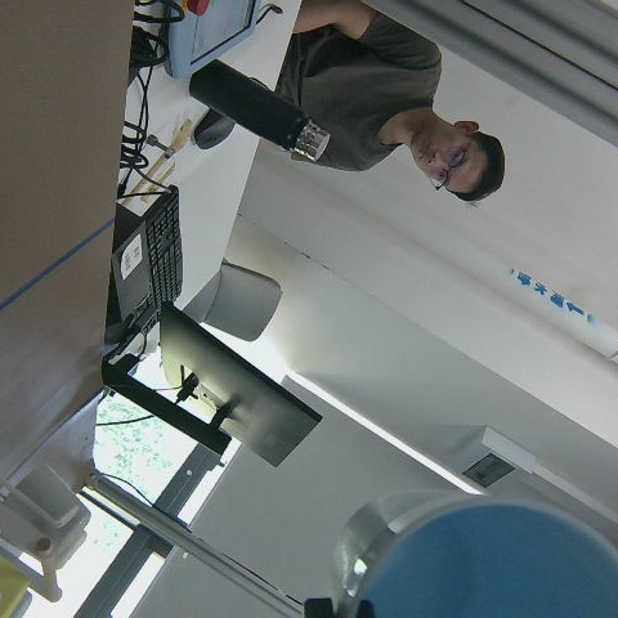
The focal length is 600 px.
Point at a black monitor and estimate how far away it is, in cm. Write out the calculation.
Pixel: (256, 411)
Endpoints: (160, 339), (298, 443)
Span in pixels = √((298 − 160)² + (443 − 339)²) = 173 px
Actual span ≈ 31.4 cm
Distance from the camera = focal length × actual span / span in pixels = 600 × 31.4 / 173 = 108.9 cm
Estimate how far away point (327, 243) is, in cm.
241.9
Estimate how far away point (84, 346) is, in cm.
85.7
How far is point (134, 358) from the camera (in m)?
1.411
